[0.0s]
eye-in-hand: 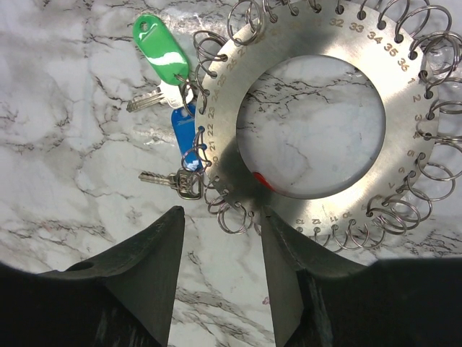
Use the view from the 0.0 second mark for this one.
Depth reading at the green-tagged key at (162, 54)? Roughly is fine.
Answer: 182 mm
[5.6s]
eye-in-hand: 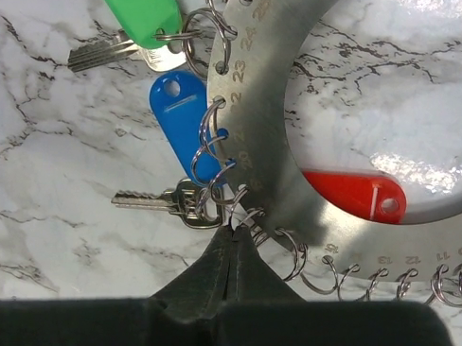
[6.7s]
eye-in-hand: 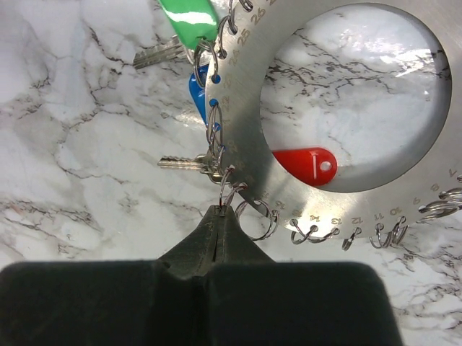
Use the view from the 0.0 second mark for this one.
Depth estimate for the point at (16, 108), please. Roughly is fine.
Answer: 236 mm
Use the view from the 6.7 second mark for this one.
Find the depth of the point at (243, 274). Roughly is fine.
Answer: 33 mm
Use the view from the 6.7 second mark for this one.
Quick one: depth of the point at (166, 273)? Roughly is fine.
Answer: 39 mm
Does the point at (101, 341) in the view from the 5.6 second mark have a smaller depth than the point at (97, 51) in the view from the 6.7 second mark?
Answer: yes
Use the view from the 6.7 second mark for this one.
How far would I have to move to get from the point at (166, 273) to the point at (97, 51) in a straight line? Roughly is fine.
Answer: 164 mm
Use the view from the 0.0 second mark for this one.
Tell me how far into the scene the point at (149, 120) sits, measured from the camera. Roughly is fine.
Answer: 205 mm
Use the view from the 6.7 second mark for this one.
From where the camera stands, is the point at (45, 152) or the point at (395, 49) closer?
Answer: the point at (395, 49)
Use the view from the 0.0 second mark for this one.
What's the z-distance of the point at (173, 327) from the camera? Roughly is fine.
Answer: 271 mm
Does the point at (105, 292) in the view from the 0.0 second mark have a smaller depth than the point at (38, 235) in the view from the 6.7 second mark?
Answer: yes
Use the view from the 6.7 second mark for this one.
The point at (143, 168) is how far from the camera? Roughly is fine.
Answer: 187 mm
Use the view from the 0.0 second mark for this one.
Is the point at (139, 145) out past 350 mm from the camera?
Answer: no
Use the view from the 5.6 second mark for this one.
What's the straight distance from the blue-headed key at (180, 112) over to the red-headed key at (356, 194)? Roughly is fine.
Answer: 74 mm
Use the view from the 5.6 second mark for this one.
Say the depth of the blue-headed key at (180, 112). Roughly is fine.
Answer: 143 mm
